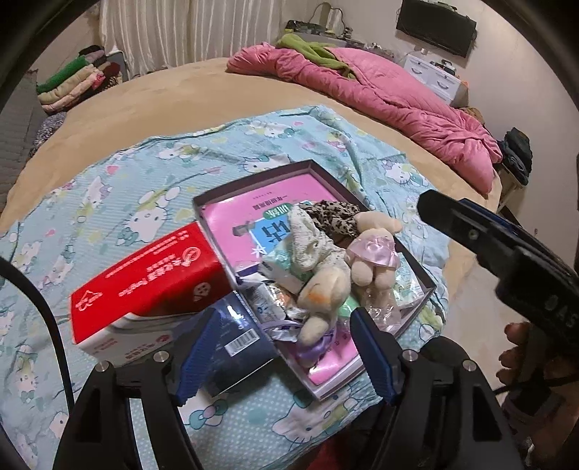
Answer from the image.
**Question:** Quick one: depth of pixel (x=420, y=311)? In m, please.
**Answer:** roughly 0.263 m

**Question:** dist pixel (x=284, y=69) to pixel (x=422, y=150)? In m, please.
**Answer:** roughly 0.650 m

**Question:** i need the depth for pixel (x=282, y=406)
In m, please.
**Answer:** roughly 0.195 m

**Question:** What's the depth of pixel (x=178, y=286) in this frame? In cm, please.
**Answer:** roughly 17.1 cm

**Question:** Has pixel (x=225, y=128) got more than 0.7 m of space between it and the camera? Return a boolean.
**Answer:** false

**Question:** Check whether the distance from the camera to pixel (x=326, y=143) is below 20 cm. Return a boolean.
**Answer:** false

